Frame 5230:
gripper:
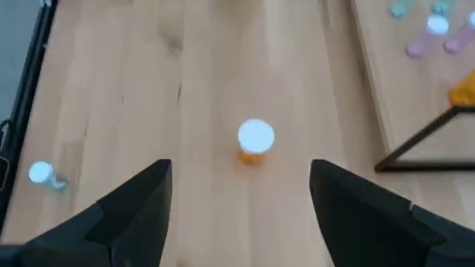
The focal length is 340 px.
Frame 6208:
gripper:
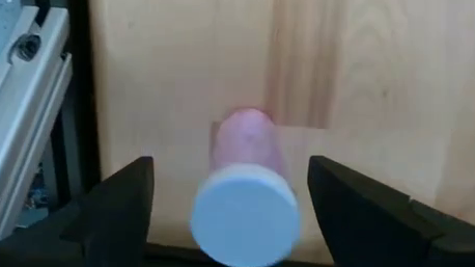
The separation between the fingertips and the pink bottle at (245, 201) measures 3.6 centimeters.
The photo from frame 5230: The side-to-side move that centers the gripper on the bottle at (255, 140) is 4.8 centimeters right.
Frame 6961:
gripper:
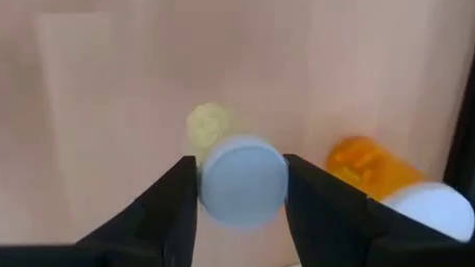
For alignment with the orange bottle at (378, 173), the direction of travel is right.
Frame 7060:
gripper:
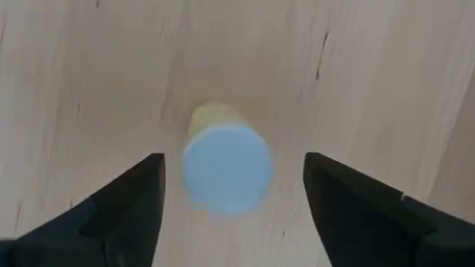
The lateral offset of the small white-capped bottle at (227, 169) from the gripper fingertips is 0.5 centimeters left.
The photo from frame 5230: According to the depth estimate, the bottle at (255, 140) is 41.7 centimeters from the camera.
